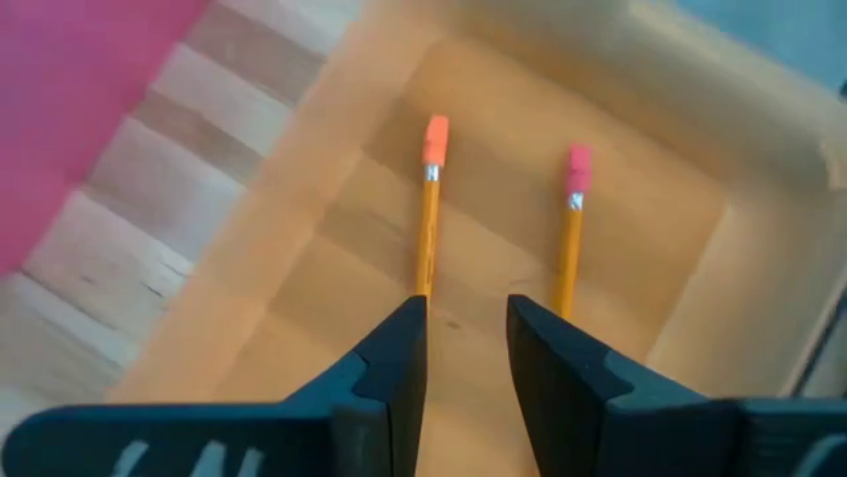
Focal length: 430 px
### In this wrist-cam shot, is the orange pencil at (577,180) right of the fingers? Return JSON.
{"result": true}

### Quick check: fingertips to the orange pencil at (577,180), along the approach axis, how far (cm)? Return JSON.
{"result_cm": 10.2}

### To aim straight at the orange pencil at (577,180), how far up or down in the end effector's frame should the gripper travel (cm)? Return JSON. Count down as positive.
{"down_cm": -1.1}

